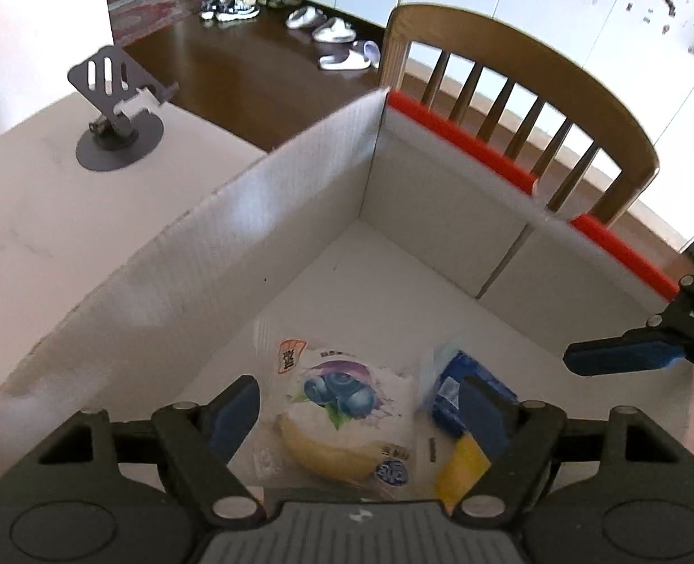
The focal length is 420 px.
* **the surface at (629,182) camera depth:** 46.9 cm
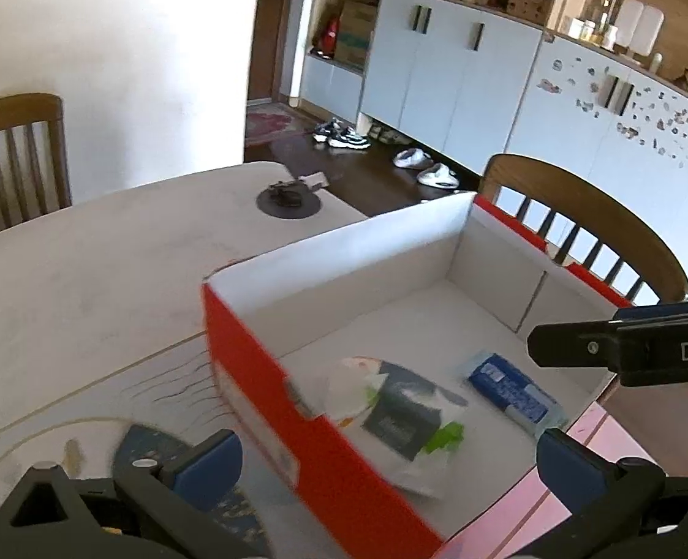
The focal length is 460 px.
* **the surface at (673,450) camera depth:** 122.8 cm
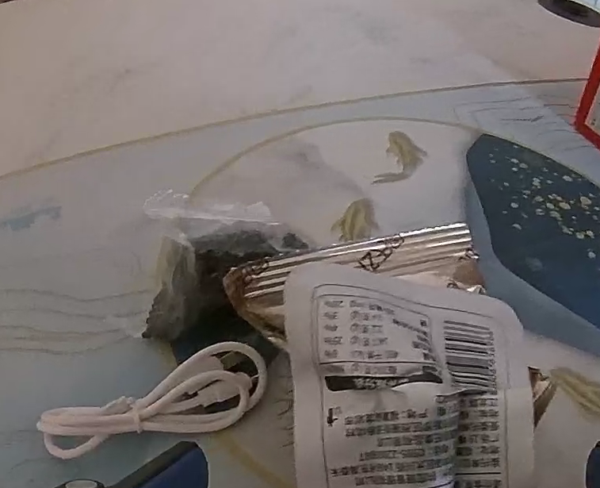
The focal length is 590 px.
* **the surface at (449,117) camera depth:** 34.7 cm
